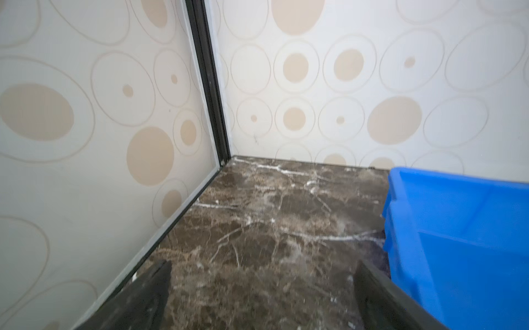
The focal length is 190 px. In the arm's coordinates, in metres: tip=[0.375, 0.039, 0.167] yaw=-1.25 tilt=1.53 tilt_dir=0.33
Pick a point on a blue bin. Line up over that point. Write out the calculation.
Blue bin: pixel (456, 245)
Going straight down, the gripper lands: below the picture
Offset right in the picture ≈ 0.266 m
Offset up in the picture ≈ 0.115 m
Picture right, in the arm's axes = (cos(yaw), sin(yaw)) = (cos(-1.25), sin(-1.25)) = (0.315, -0.949)
Picture up, in the arm's axes = (-sin(yaw), cos(yaw)) = (0.949, 0.315)
Move = offset right × picture right + offset up × picture up = 0.266 × (0.315, -0.949) + 0.115 × (0.949, 0.315) = (0.193, -0.216) m
Target = tip + move = (0.375, 0.039) + (0.193, -0.216) = (0.568, -0.177) m
Length of the move = √(0.193² + (-0.216)²) = 0.290 m
Already lined up (within 0.02 m)? 0.290 ≥ 0.02, so no
